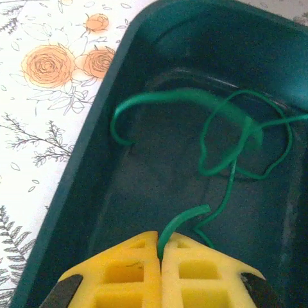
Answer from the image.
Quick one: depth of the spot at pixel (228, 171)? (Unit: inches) 7.4
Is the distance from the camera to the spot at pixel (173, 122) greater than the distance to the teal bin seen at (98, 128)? Yep
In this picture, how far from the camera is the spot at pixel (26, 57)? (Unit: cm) 19.4
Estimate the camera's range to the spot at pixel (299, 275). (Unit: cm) 16.2
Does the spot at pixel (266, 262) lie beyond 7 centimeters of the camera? Yep
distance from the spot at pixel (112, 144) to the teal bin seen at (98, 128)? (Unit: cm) 3.4
